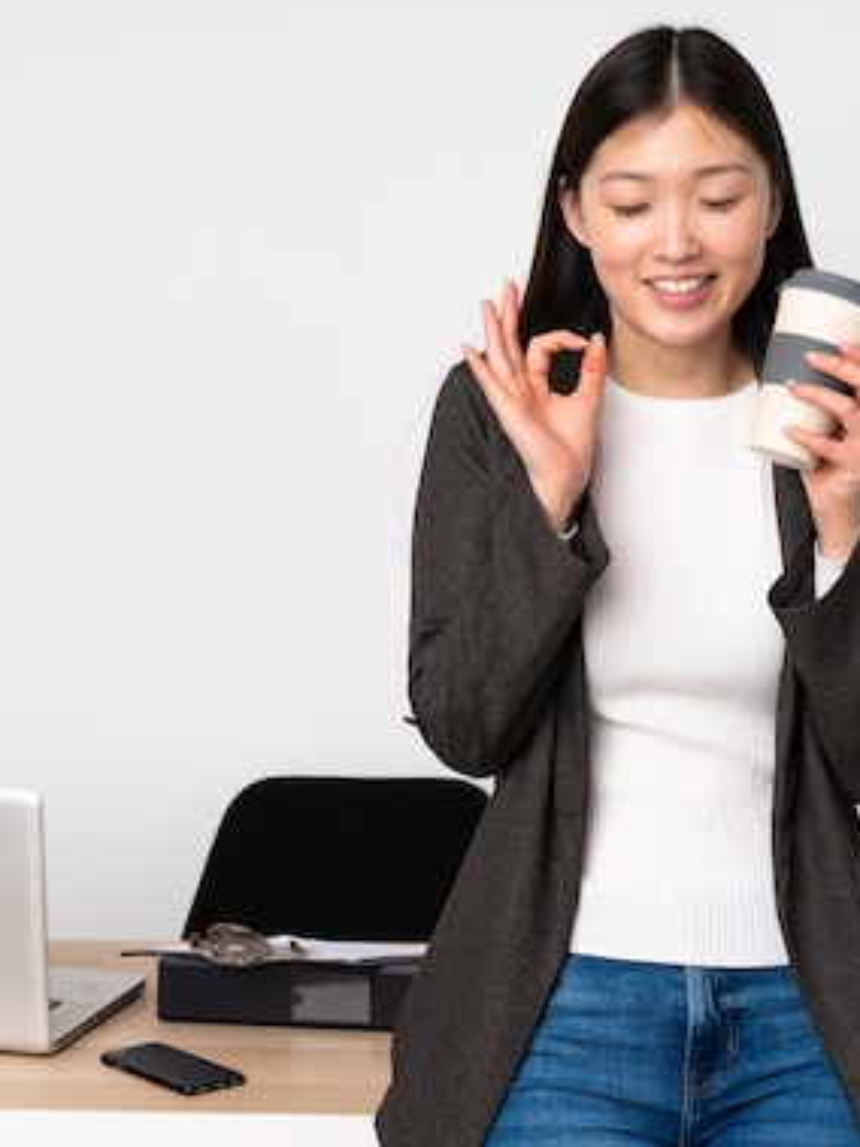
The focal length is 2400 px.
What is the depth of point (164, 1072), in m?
2.170
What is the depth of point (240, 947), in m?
2.380
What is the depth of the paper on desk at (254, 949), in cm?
236.9
